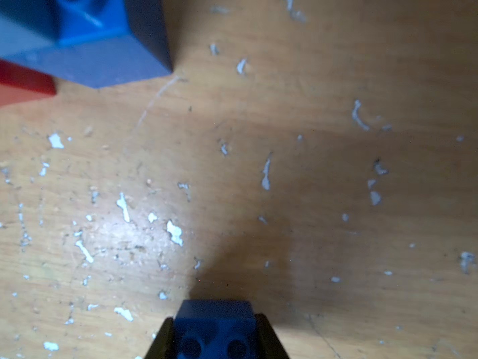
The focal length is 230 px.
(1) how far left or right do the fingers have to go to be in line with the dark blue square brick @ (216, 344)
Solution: right: 3 millimeters
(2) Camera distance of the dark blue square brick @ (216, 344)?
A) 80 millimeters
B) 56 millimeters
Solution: A
